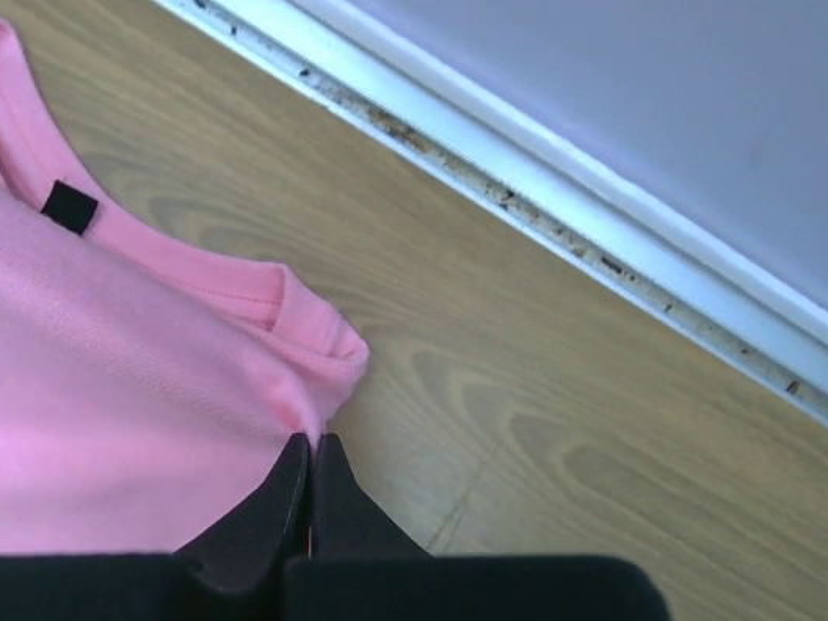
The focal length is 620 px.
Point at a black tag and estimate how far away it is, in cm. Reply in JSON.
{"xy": [69, 206], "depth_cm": 21.4}
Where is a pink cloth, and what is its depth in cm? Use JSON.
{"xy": [50, 391], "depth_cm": 19.3}
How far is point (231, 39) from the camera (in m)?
0.230
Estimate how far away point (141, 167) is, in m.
0.223
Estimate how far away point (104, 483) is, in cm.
19.6
